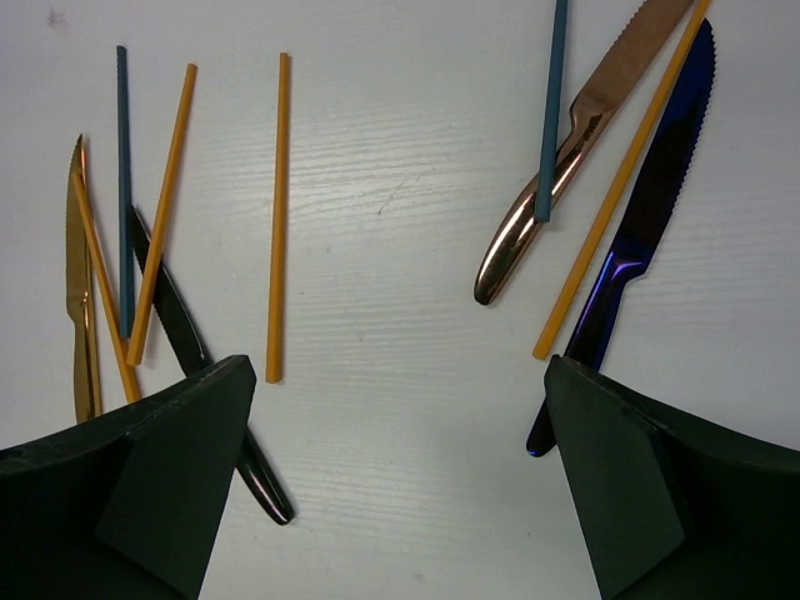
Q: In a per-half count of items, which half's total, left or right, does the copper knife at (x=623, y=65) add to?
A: right
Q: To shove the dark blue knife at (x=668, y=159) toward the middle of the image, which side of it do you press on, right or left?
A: right
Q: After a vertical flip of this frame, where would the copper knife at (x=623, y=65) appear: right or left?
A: right
